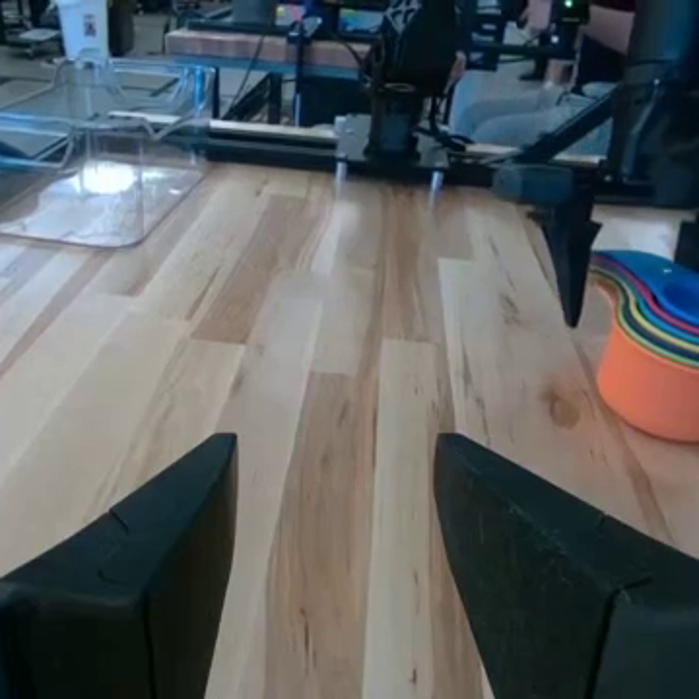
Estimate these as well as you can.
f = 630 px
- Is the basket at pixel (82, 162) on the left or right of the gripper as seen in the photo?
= left
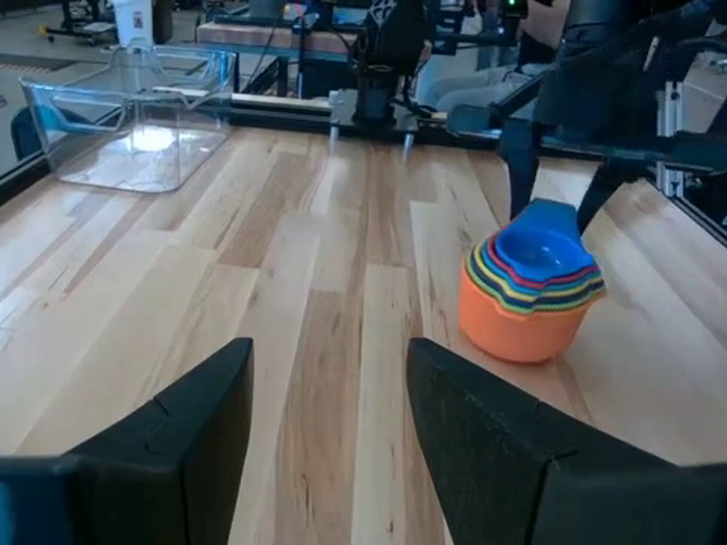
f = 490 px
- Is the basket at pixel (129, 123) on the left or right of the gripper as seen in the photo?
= left
